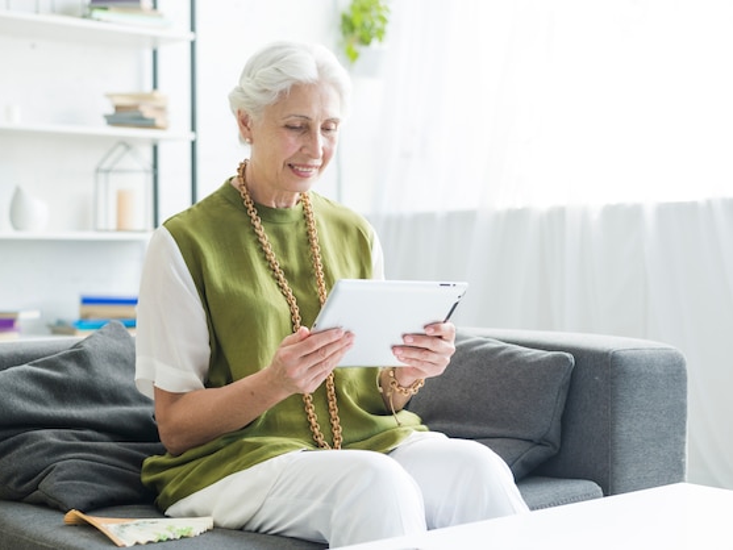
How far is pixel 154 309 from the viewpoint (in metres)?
1.98

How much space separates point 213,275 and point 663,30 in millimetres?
2065

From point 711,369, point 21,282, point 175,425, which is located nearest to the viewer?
point 175,425

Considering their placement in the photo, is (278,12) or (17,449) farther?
(278,12)

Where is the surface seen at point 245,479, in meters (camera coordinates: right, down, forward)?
(-0.20, 0.33, 1.87)

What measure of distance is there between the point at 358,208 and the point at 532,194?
1186 millimetres

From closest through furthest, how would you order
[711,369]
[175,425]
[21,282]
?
[175,425]
[711,369]
[21,282]

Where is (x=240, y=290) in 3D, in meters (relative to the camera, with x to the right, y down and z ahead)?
(-0.22, 0.03, 2.04)

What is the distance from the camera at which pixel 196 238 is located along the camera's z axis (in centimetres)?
204

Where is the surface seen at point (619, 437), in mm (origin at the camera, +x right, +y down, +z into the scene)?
(499, 321, 2274)

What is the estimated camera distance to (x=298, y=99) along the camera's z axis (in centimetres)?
207

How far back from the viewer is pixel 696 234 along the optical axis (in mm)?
3465

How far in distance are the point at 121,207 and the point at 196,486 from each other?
2.44m

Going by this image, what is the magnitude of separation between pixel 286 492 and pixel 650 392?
872 millimetres

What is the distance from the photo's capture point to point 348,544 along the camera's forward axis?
5.66 ft

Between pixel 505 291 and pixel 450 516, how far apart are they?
2213mm

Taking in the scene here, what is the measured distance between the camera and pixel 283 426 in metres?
2.00

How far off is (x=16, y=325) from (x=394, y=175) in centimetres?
157

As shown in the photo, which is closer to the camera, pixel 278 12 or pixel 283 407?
pixel 283 407

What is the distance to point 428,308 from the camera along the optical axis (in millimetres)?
1907

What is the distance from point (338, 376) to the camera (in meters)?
2.10

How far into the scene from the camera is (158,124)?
420 centimetres

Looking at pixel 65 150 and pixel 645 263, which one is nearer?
pixel 645 263
